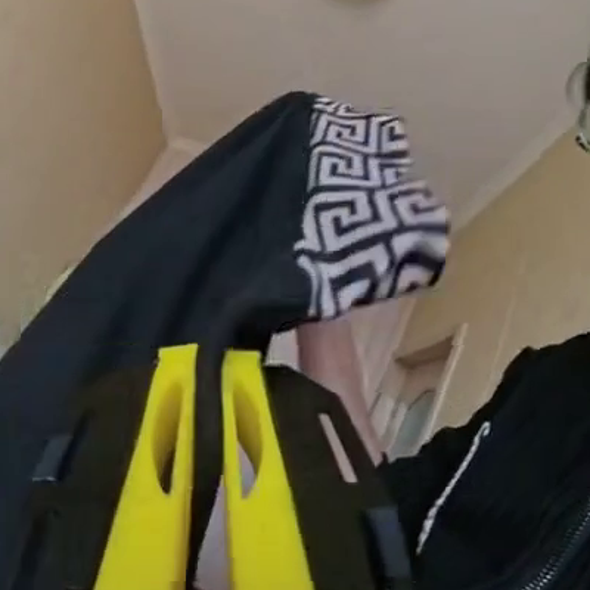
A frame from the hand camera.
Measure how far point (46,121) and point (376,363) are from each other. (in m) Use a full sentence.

From point (46,121) to point (376,363) it is 2.381 m.

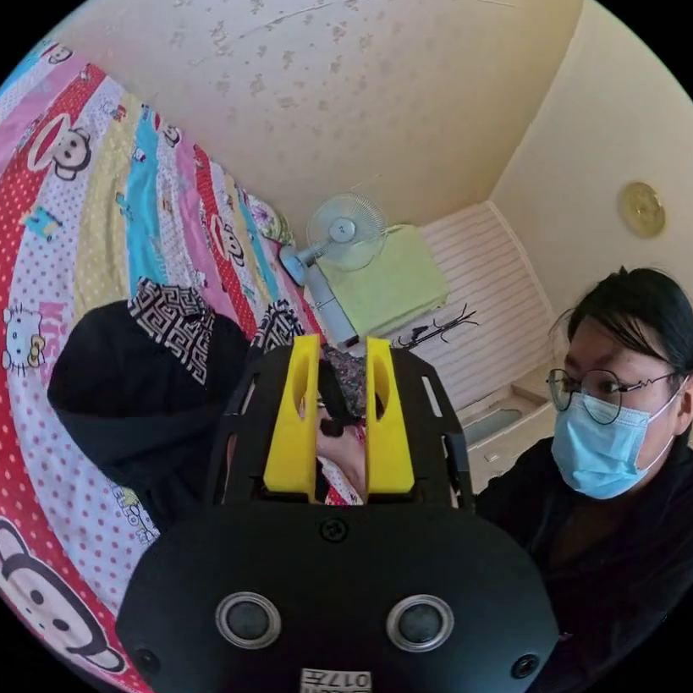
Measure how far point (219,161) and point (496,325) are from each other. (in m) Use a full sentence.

From point (219,161) to point (496,325) it is 2.905 m.

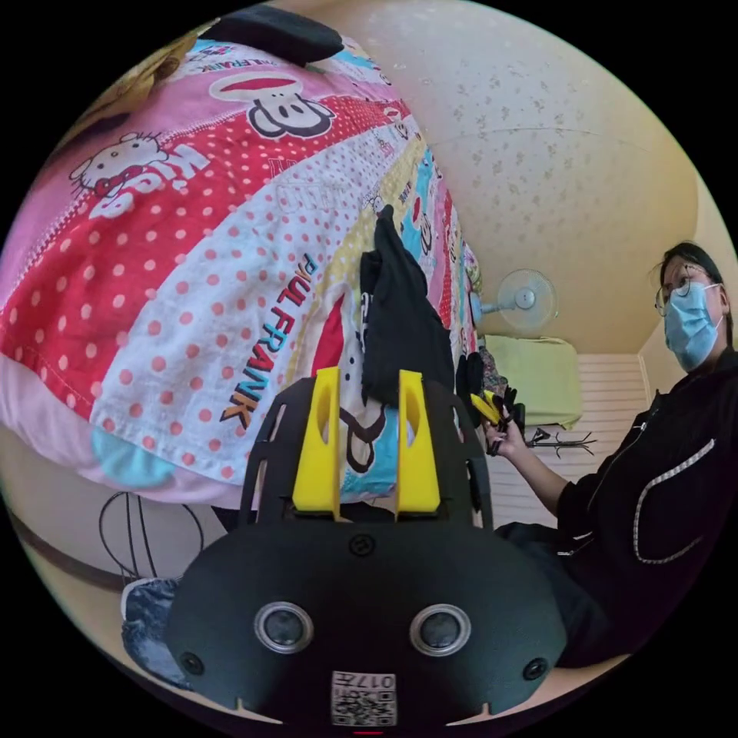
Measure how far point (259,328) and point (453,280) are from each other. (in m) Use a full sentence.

From point (259,328) to point (453,280) it is 0.986 m.

